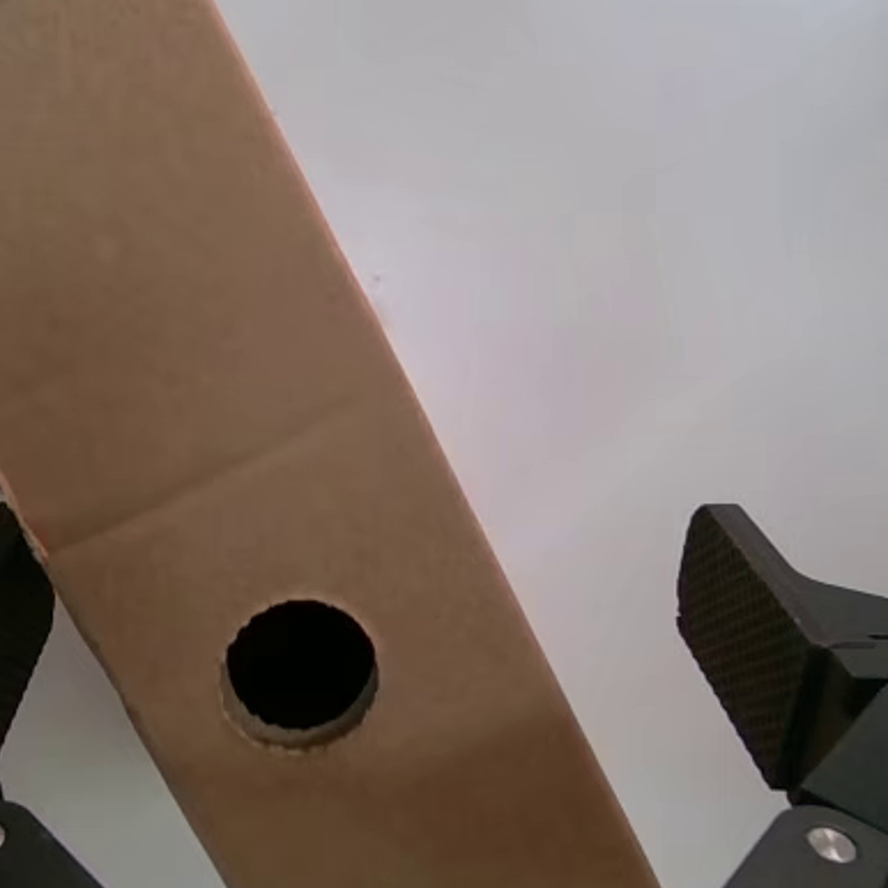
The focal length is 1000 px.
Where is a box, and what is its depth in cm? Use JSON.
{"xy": [37, 136], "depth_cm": 11.6}
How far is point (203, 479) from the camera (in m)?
0.126
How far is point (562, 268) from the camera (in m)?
0.320
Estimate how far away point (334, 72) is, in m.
0.300
